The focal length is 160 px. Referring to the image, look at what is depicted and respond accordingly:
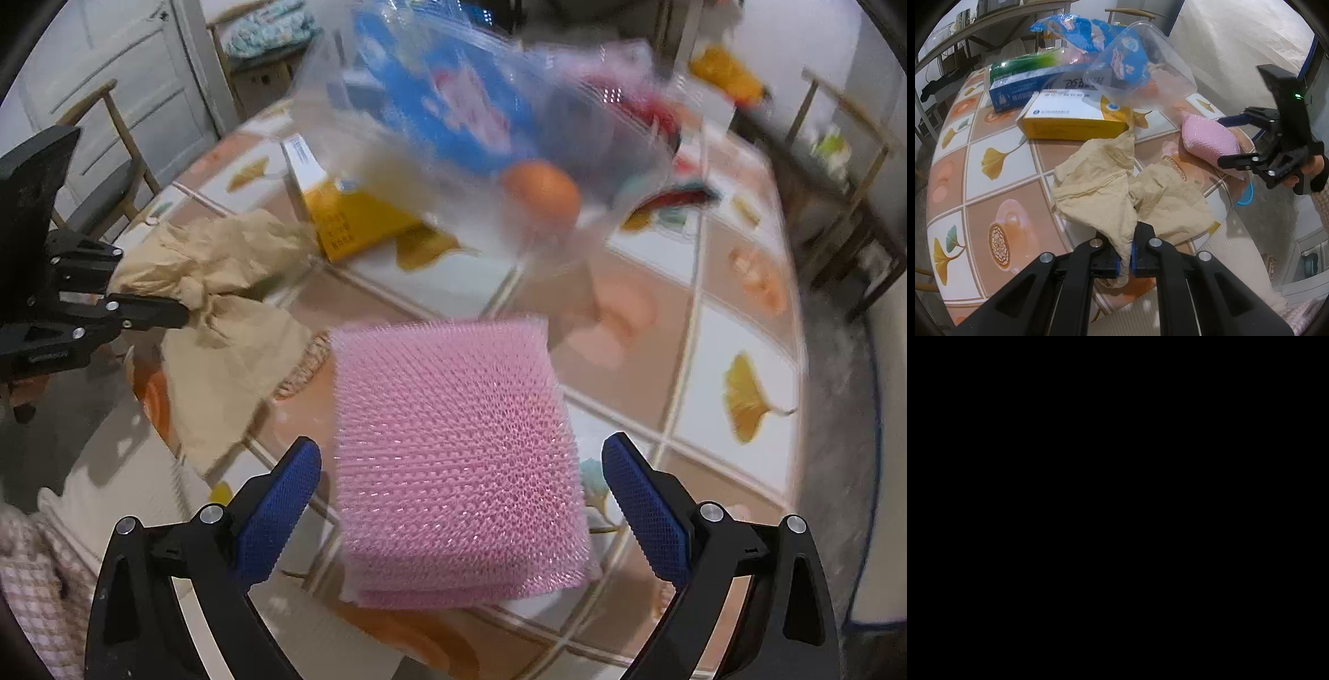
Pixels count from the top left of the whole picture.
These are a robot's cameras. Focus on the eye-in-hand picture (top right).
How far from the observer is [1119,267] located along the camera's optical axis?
71 mm

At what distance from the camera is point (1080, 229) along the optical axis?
13.2 cm

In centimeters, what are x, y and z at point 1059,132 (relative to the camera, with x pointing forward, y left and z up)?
(17.3, 7.4, 4.8)

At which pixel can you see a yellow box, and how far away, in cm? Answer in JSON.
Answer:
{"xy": [1073, 121], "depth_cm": 16.3}

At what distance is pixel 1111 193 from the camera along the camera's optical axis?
0.343 feet

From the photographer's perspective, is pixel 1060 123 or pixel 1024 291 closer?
pixel 1024 291

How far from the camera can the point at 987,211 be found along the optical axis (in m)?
0.114

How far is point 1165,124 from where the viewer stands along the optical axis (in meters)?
0.238

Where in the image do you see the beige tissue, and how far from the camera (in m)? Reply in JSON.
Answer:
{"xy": [1112, 178], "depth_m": 0.109}

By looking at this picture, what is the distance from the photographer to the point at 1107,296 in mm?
104

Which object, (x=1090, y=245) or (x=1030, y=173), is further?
(x=1030, y=173)

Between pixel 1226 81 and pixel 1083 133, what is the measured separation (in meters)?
1.586

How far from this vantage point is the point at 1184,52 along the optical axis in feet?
4.196

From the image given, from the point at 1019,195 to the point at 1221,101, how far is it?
167.1 cm

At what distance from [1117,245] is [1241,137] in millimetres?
362

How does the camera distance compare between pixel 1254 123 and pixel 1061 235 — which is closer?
pixel 1061 235

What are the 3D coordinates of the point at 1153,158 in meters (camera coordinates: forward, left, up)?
(0.192, -0.038, 0.020)

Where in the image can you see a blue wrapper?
[1081,33]

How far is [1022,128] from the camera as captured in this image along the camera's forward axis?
0.162m

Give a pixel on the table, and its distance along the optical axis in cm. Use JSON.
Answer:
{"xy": [993, 145], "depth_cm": 15.7}

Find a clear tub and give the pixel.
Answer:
[1140, 75]

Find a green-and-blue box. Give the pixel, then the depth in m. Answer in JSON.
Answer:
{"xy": [1019, 83], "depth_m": 0.181}

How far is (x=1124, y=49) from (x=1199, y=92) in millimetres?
1647
